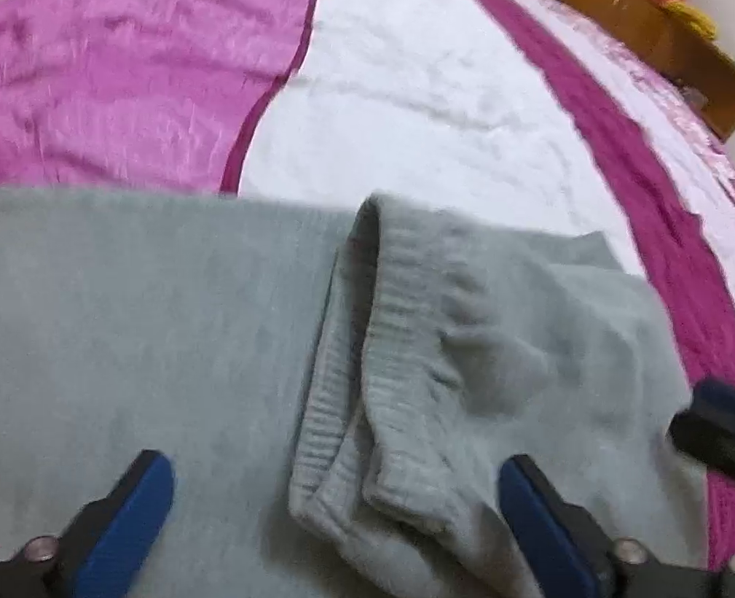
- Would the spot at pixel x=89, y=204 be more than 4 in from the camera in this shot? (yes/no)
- yes
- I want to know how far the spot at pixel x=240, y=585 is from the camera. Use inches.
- around 4.2 in
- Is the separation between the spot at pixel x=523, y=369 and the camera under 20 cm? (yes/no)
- yes
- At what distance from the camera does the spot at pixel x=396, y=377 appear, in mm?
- around 143 mm
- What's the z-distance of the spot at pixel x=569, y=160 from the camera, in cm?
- around 35.3 cm
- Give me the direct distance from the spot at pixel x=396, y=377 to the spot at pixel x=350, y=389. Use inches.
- around 0.6 in
